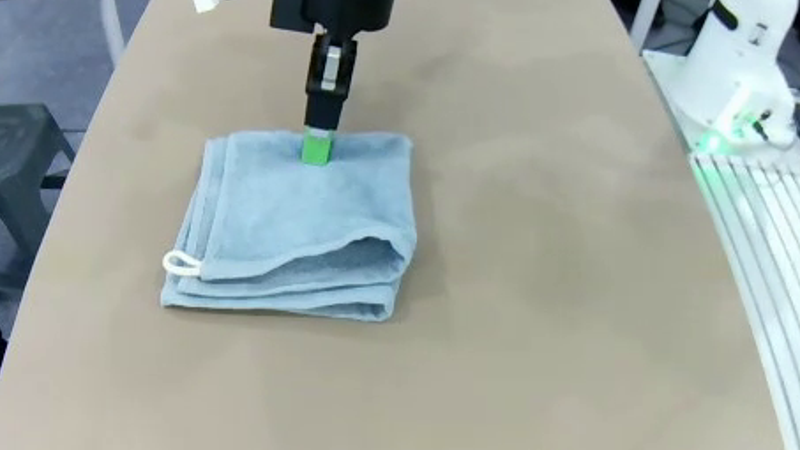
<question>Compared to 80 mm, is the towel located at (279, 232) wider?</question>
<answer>yes</answer>
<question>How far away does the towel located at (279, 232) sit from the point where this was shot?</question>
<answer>about 50.1 cm</answer>
